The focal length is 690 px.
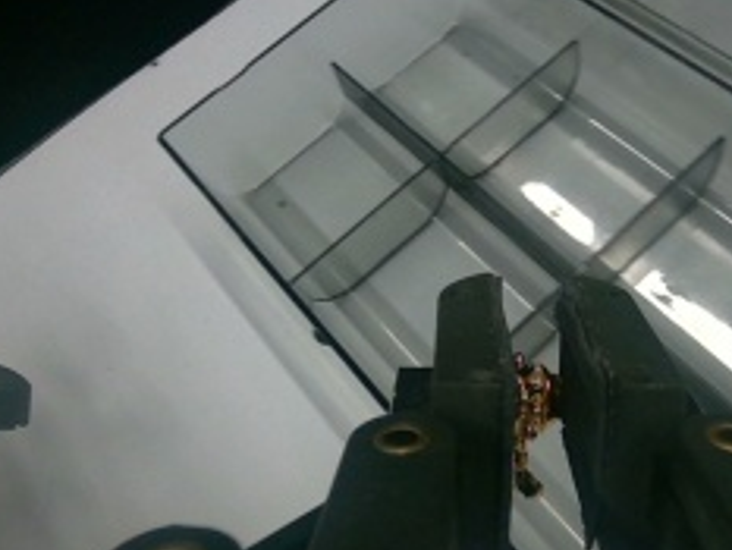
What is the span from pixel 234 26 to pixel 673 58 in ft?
0.637

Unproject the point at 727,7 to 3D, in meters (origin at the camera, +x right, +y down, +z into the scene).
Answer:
(0.110, -0.082, 0.195)

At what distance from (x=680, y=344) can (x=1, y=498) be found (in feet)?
0.723

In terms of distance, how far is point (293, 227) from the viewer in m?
0.248

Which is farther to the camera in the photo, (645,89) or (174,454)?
(174,454)

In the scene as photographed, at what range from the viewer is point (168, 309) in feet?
0.825

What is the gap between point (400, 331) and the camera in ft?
0.707

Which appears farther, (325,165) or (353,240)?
(325,165)

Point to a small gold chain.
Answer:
(529, 416)

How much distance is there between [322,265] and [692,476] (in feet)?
0.501

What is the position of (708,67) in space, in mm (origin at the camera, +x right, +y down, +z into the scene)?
(92, -56, 173)

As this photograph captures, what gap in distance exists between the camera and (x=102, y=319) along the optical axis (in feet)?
0.850

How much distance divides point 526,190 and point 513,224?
0.072 ft

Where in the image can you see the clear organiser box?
(281, 205)

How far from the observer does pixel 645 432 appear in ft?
0.235

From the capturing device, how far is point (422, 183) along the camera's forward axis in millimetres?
211

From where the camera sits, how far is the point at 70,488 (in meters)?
0.233

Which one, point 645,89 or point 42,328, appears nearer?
point 645,89

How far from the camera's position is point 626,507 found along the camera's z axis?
75 millimetres
